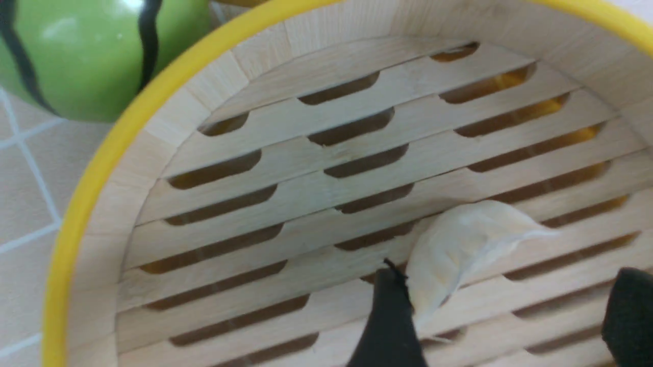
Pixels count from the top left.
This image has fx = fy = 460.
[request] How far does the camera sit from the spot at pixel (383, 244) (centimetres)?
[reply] approximately 15.3 centimetres
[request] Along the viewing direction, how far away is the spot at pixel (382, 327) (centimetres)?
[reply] approximately 8.5 centimetres
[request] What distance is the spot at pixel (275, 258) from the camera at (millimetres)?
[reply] approximately 152 millimetres
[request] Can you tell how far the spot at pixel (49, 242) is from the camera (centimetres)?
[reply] approximately 18.9 centimetres
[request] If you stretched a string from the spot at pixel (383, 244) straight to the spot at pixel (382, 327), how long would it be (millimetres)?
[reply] approximately 69 millimetres
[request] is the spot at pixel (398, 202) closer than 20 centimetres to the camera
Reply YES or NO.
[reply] YES
